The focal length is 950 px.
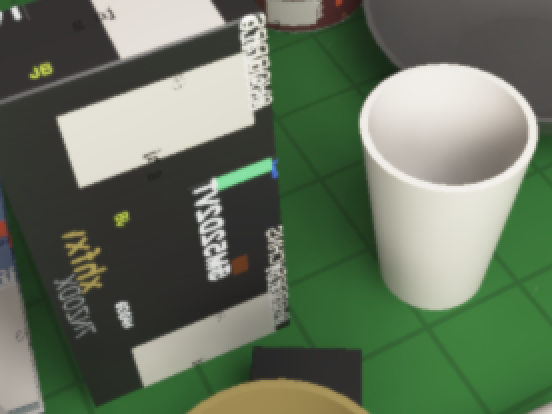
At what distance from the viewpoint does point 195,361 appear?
0.424m

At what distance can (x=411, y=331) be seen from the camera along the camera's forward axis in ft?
1.418

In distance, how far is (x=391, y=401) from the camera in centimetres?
41.2

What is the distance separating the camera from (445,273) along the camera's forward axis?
1.340 ft

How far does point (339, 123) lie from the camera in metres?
0.513

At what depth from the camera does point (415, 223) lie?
1.247 ft

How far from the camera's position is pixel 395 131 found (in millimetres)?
412
